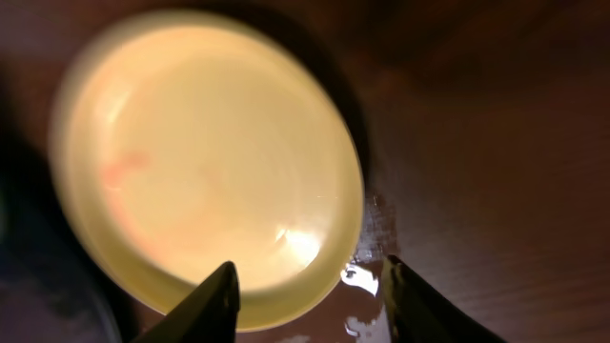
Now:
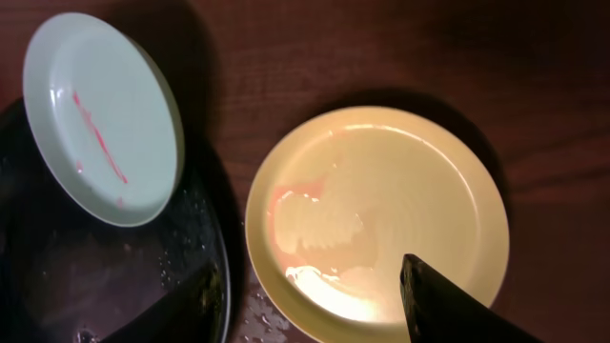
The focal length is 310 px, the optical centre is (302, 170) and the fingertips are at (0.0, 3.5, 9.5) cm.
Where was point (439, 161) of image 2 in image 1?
[249, 68]
